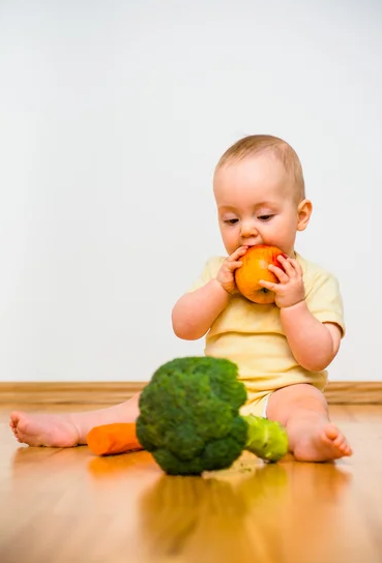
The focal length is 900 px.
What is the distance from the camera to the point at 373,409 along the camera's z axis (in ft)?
7.24

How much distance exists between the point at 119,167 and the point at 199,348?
1.69ft

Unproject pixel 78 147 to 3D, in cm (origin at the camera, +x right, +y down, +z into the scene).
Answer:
(-30, -35, 237)

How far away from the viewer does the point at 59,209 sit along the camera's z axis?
2.36 m

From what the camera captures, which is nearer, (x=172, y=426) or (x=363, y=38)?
(x=172, y=426)

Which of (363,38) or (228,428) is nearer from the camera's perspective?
(228,428)

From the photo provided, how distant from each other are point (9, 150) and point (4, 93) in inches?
6.2

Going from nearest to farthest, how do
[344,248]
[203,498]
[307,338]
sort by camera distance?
[203,498] → [307,338] → [344,248]

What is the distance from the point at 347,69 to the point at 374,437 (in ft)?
3.60

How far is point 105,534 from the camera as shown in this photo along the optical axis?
2.67 feet

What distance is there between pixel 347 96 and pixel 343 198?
0.27 metres

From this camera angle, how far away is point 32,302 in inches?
92.9

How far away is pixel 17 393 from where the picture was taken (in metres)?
2.34

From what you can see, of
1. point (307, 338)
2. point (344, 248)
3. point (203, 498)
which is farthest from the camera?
point (344, 248)

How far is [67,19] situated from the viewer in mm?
2396

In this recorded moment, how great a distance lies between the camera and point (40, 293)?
2.36 m

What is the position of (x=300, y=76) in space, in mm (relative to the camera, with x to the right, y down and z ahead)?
(286, -536, 2359)

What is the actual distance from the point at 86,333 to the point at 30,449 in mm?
915

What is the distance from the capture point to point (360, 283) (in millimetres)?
2333

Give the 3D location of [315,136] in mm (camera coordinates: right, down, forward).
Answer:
(322, -377, 2344)

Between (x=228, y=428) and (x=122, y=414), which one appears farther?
(x=122, y=414)

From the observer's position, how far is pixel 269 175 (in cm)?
148

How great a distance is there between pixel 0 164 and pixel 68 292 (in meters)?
0.39
